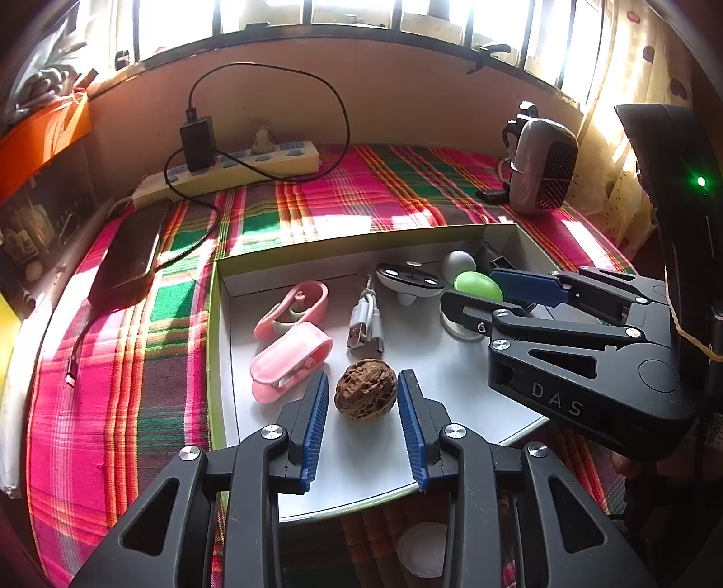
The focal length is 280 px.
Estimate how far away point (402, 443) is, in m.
0.128
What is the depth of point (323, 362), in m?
0.155
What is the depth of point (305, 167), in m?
0.309
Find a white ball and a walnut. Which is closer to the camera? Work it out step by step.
White ball: pixel (457, 262), depth ≈ 18.7 cm
Walnut: pixel (365, 395), depth ≈ 11.9 cm
Comparison: 11.9 < 18.7
Closer to the camera: walnut
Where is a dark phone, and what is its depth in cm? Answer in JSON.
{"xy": [126, 270], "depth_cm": 17.6}
